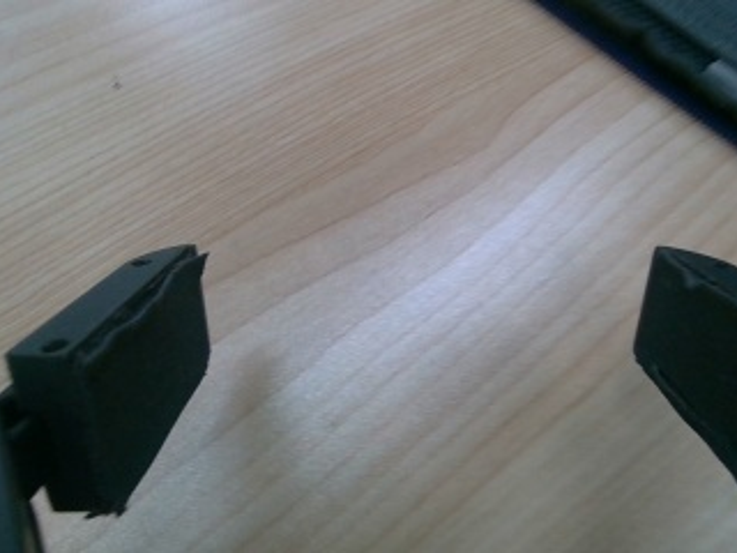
Give me the difference in range between the surface at (519, 231) and the surface at (26, 413), the first being farther.
A. 7 centimetres
B. 3 centimetres
C. 12 centimetres
Answer: A.
How far into the scene is the surface at (118, 468), counting from the camera?
A. 7 centimetres
B. 25 centimetres
C. 46 centimetres
D. 13 centimetres
Answer: A.
Which is nearest the camera out of the surface at (401, 210) and the surface at (339, 434)?
A. the surface at (339, 434)
B. the surface at (401, 210)
Answer: A.
Find the depth of the surface at (77, 176).
A. 7 centimetres
B. 14 centimetres
Answer: B.
What distance separates the surface at (494, 385) from the camera?
A. 11 centimetres
B. 6 centimetres
Answer: A.
